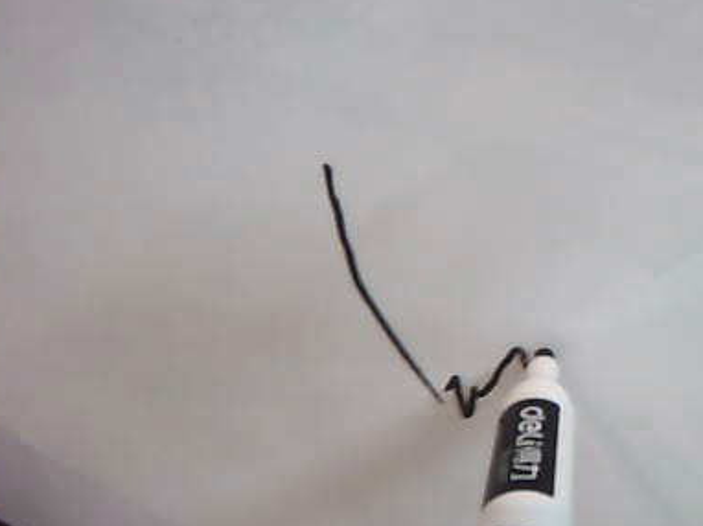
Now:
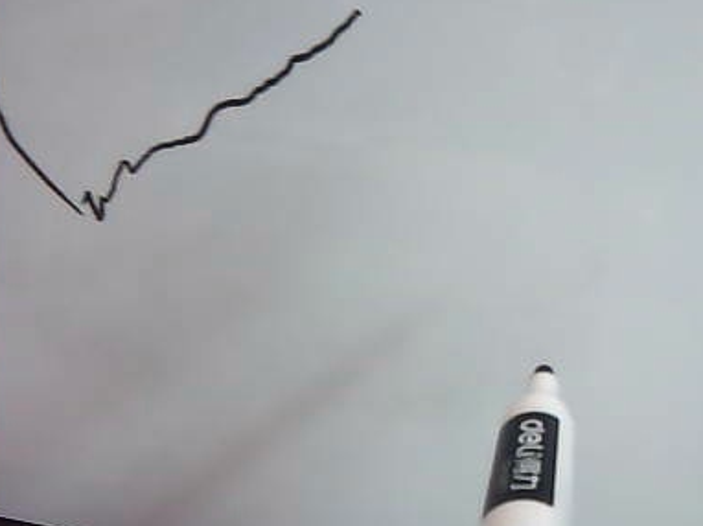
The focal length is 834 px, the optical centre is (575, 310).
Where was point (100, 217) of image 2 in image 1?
[471, 416]
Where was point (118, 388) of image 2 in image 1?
out of view
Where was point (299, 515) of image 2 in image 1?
out of view
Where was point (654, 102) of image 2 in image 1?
out of view
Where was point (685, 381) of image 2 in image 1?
out of view
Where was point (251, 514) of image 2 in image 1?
out of view
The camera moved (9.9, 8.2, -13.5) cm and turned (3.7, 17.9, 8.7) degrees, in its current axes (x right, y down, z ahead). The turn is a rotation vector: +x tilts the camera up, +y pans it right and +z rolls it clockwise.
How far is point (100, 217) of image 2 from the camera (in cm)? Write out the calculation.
In image 1: (471, 416)
Lens distortion: small
Corrected for the turn = (471, 416) rotated by (-3.7, -17.9, -8.7) degrees = (208, 521)
Parallax in y = 521 - 217 = 304 px
Pixels from centre = 521 - 310 = 211 px
Depth = (focal length * move down - pixels from centre * move ahead) / parallax = (834 * 8.2 - 211 * (-13.5)) / 304 = (6838.8 - (-2848.5)) / 304 = 9687.3 / 304 = 31.9 cm
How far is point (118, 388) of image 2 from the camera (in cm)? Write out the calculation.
In image 1: out of view, so can't triangulate
Estimated depth ~ 35.3 cm
